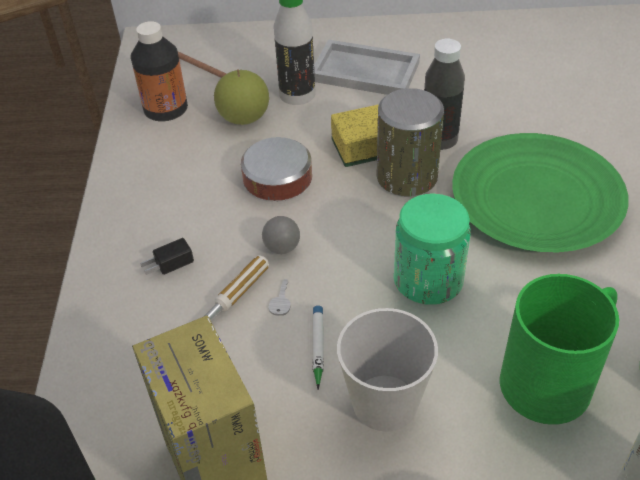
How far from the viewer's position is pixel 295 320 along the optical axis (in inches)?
34.10

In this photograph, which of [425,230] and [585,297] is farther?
[425,230]

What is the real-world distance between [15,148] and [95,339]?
178.6 centimetres

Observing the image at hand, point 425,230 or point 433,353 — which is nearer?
point 433,353

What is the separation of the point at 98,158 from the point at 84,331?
0.906ft

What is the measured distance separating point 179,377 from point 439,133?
1.462ft

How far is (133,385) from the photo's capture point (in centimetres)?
81.8

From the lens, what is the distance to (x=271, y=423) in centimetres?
78.4

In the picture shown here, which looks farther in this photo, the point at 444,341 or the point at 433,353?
the point at 444,341

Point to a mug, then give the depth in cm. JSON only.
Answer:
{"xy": [565, 325], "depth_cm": 79.3}

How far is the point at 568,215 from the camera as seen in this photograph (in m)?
0.95

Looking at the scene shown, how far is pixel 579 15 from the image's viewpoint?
123.7 centimetres

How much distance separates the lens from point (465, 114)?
1.09m

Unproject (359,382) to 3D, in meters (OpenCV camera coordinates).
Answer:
(0.034, 0.122, 0.706)

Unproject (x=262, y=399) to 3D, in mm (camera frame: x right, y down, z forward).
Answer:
(-56, 155, 802)

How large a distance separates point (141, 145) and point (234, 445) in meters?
0.54

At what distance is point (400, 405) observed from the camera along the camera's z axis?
28.63 inches

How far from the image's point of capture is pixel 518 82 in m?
1.13

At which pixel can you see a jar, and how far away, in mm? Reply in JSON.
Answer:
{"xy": [431, 248], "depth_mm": 807}
